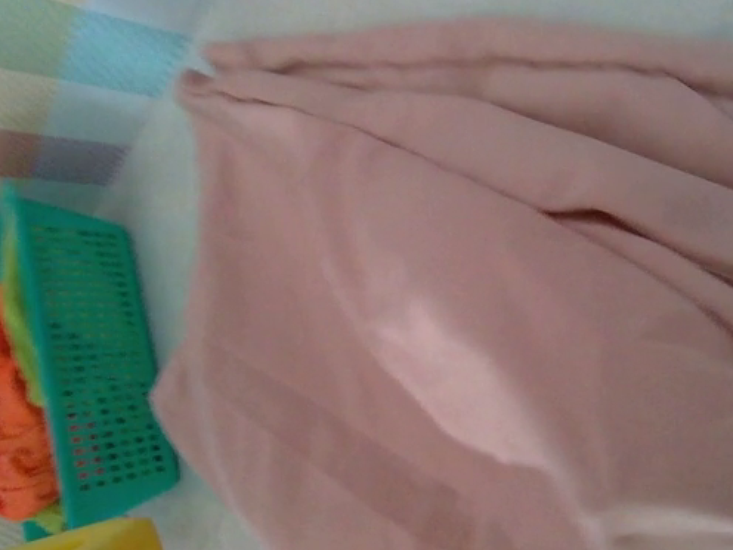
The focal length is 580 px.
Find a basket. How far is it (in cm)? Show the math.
Location: (95, 355)
Endpoints: (44, 204), (134, 504)
Apparent span = √((134 - 44)² + (504 - 204)²) = 313 px
Physical span ≈ 29.5 cm
Distance = focal length × physical span / apparent span = 580 × 29.5 / 313 = 54.7 cm
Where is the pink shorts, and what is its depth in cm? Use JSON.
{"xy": [538, 355], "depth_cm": 19.3}
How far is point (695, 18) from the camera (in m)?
0.192
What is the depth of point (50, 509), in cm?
51.2
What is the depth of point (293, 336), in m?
0.380
